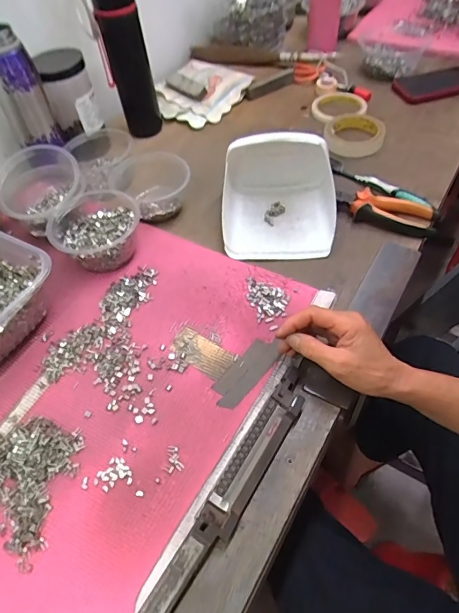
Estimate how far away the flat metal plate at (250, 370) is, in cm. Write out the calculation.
Opposite edges: (277, 340), (218, 406)
Actual size ≈ 9.6 cm
Size in pixels = sqrt((277 - 218)^2 + (406 - 340)^2) = 89 px
Focal length ≈ 430 px
Depth = focal length * actual size / size in pixels = 430 * 9.6 / 89 = 46.4 cm
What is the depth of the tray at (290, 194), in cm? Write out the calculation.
Opposite edges: (278, 132), (278, 260)
Actual size ≈ 17.5 cm
Size in pixels = 260 - 132 = 128 px
Depth = focal length * actual size / size in pixels = 430 * 17.5 / 128 = 58.8 cm
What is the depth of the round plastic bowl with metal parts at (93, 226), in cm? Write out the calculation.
Opposite edges: (45, 231), (136, 231)
Actual size ≈ 12.2 cm
Size in pixels = 136 - 45 = 91 px
Depth = focal length * actual size / size in pixels = 430 * 12.2 / 91 = 57.6 cm
